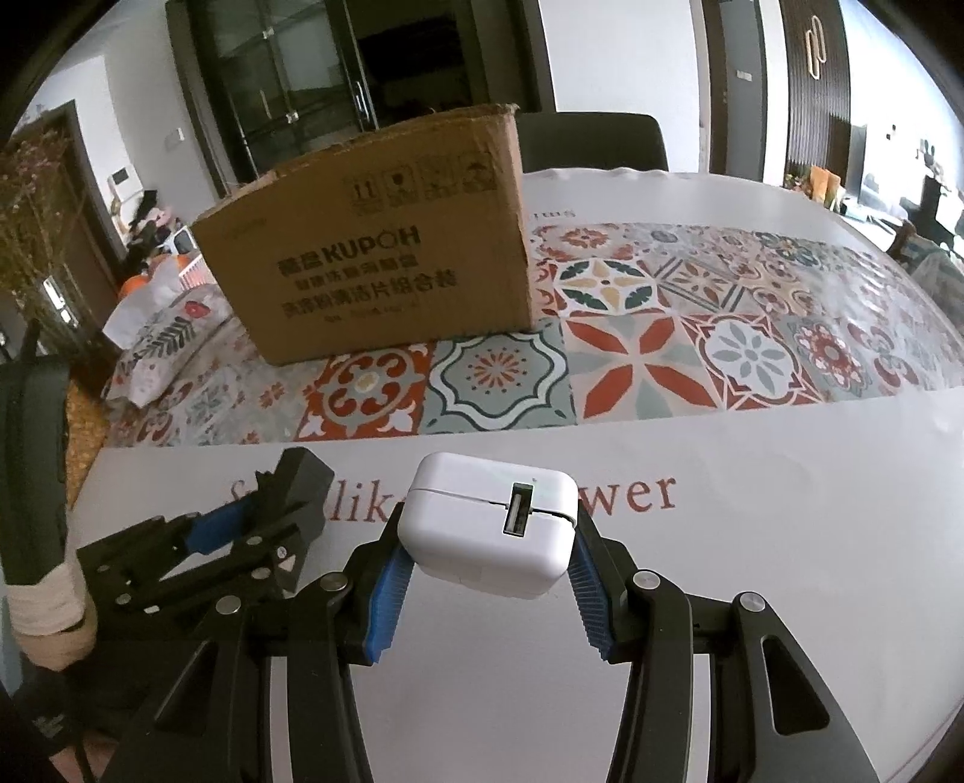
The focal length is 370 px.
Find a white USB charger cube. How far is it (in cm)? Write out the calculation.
Location: (491, 521)
Endpoints: (402, 512), (574, 540)
Apparent size = √((574 − 402)² + (540 − 512)²) = 174 px
True size ≈ 4.1 cm
Depth = focal length × true size ÷ apparent size = 370 × 4.1 ÷ 174 = 8.7 cm
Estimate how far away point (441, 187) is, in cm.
17.1
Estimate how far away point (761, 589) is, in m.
0.120
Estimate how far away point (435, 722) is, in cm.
11.2
